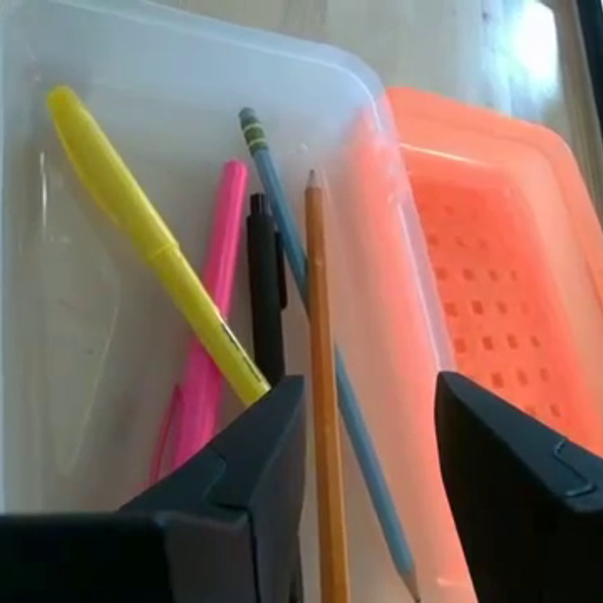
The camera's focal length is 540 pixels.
If the gripper must avoid moving toward the yellow pen @ (99, 166), should it shift left or right in the camera image?
Answer: right
Which way should the pink marker @ (190, 424) slide to get farther from the centre of the photo, left or right?
Answer: left
To make the centring error on the yellow pen @ (99, 166) worse, should the camera be rotated right or left?
Answer: right
If the pink marker @ (190, 424) slid a bit rightward in the camera's view, would the room between it and the gripper become smaller or larger?
Answer: smaller
